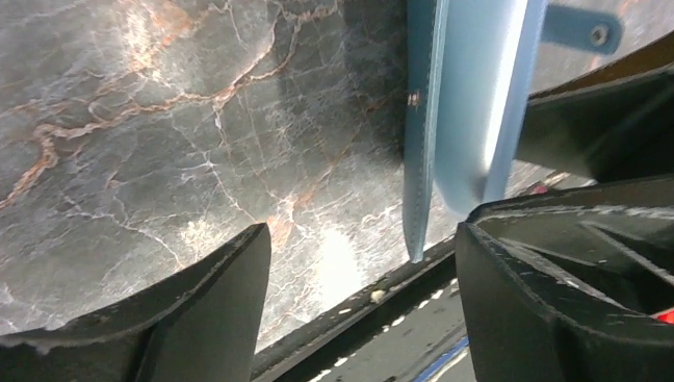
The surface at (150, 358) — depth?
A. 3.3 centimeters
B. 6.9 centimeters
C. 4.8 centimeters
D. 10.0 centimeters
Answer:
B
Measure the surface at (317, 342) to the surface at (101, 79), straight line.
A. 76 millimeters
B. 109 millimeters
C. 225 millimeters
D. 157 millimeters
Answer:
D
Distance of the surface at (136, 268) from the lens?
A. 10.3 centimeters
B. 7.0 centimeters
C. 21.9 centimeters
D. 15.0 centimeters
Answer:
D
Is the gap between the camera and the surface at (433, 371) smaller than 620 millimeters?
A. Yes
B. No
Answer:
A
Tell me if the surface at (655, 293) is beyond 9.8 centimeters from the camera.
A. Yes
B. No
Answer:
A
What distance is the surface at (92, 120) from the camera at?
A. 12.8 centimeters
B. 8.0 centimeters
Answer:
A
